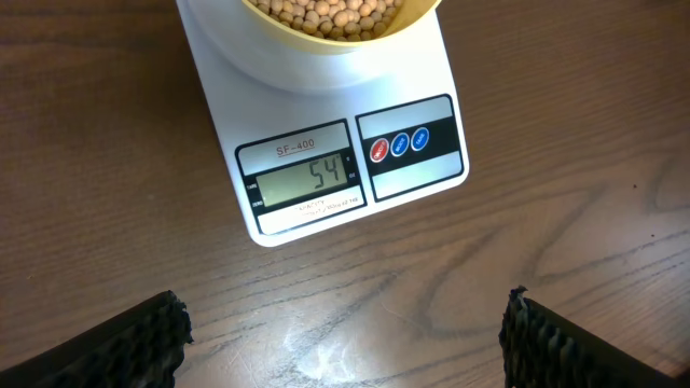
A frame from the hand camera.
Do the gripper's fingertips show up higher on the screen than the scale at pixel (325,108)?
nope
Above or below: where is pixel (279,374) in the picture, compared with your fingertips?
below
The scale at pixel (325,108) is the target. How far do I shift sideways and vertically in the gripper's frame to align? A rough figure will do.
left: 1 inch; up: 1 inch
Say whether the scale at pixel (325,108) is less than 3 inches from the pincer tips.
nope
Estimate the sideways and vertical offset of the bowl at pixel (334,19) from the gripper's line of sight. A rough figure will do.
left: 0 inches; up: 3 inches
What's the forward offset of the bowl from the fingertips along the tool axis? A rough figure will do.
about 5 inches
